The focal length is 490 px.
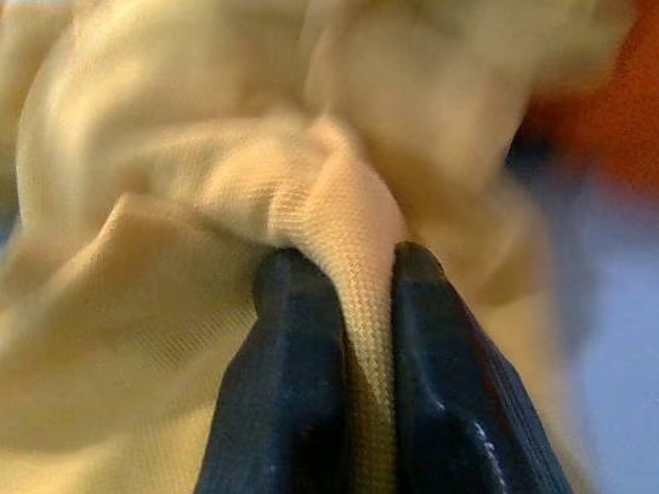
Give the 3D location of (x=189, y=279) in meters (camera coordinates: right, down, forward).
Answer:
(-0.028, 0.007, 0.098)

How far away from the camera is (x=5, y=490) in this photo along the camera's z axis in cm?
8.6

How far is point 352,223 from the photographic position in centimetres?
7.4

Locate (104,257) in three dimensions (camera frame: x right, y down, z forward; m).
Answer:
(-0.044, 0.002, 0.095)

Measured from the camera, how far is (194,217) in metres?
0.094

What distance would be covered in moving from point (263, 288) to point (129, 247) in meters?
0.038

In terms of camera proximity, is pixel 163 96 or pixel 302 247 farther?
pixel 163 96

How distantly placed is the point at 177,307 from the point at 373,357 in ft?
0.169

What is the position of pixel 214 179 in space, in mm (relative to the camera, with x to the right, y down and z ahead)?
(-21, -12, 89)

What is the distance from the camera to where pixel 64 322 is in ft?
0.333

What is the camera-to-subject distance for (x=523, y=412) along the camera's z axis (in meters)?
0.058

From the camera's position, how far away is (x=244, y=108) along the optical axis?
10.7 cm

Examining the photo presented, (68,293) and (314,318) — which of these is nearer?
(314,318)

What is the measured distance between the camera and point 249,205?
0.082 meters

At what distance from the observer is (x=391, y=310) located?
69mm

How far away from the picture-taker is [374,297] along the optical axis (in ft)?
0.224

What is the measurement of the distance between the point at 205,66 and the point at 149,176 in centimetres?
2.7

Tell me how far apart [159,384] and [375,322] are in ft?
0.178

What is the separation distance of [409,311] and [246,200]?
34mm

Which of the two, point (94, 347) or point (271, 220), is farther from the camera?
point (94, 347)
